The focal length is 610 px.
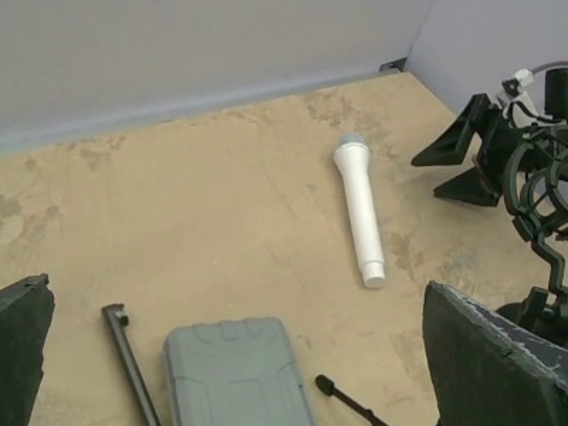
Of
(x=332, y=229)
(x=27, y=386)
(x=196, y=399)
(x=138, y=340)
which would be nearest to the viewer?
(x=27, y=386)

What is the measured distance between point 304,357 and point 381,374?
8.4 cm

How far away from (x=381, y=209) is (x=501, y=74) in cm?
32.6

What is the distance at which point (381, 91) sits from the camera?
1.008 m

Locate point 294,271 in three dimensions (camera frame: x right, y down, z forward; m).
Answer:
(0.012, 0.068, 0.712)

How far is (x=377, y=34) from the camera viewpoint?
39.43 inches

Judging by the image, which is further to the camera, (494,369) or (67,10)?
(67,10)

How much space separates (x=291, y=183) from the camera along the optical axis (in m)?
0.810

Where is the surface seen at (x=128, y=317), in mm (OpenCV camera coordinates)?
(-159, 106, 622)

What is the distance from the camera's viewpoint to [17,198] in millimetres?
686

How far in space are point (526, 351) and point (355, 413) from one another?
543mm

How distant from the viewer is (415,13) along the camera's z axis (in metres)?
1.013

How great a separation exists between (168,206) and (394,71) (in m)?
0.550

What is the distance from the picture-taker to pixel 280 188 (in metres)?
0.799

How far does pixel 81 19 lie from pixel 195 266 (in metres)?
0.311

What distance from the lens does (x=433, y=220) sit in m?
0.830

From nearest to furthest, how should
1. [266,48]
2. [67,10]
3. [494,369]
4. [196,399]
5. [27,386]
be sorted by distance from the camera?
[494,369], [27,386], [196,399], [67,10], [266,48]

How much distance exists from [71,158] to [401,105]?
0.529m

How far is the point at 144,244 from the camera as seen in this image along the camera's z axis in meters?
0.687

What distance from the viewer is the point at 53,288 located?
24.51 inches

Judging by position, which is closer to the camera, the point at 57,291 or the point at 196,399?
the point at 196,399

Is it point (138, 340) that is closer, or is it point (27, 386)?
point (27, 386)

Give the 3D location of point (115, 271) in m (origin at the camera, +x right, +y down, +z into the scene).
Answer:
(-0.181, 0.063, 0.653)
